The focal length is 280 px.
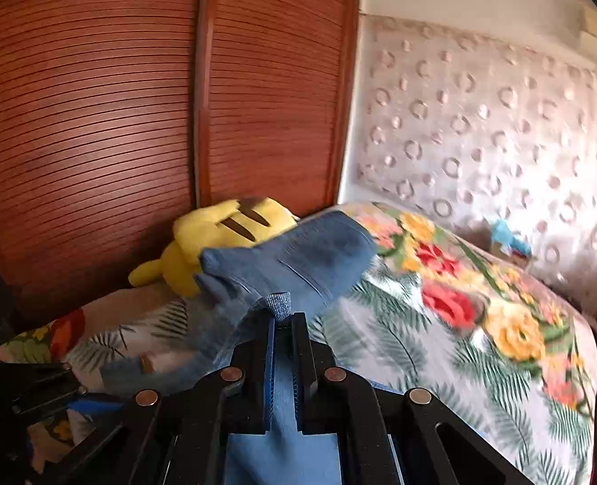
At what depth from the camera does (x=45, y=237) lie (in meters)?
0.45

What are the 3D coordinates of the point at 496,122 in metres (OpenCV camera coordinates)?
(1.293, -0.782, 1.332)

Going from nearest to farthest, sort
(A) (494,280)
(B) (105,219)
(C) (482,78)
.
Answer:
(B) (105,219), (A) (494,280), (C) (482,78)

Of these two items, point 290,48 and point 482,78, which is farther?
point 482,78

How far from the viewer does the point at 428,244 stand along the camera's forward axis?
3.816ft

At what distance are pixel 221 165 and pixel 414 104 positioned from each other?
5.193 ft

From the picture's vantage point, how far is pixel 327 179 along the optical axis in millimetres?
1218

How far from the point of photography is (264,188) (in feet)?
3.08

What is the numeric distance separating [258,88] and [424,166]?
1474 mm

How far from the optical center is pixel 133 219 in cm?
63.6

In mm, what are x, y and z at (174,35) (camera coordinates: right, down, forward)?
(-296, -531, 503)

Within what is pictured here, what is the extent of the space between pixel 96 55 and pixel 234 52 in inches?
14.67

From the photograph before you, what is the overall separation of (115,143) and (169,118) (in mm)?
157

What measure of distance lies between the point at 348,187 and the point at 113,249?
2007 mm

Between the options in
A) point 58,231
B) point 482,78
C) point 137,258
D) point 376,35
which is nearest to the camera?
point 58,231

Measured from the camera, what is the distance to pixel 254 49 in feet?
2.19

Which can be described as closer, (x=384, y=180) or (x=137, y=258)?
(x=137, y=258)

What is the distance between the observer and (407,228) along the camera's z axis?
1254mm

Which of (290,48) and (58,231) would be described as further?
(290,48)

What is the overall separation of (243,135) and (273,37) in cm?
34.6

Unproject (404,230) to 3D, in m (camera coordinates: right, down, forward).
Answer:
(0.499, -0.059, 1.235)

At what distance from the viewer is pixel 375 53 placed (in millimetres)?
1682

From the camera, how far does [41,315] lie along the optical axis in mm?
472
